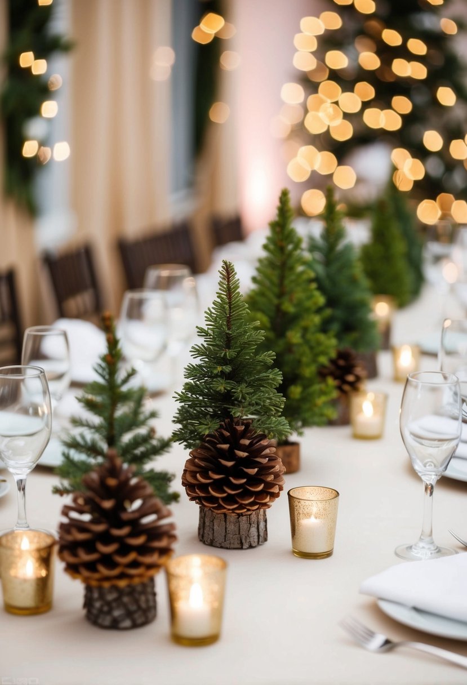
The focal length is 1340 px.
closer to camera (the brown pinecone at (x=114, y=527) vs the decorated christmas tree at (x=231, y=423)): the brown pinecone
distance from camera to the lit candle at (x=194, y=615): 3.5 feet
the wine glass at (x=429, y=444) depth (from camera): 4.0 feet
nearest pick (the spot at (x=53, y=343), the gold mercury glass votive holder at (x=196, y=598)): the gold mercury glass votive holder at (x=196, y=598)
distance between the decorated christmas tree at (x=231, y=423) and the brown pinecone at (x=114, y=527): 0.7 feet
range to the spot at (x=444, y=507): 4.5 feet
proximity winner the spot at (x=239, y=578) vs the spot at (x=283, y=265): the spot at (x=239, y=578)
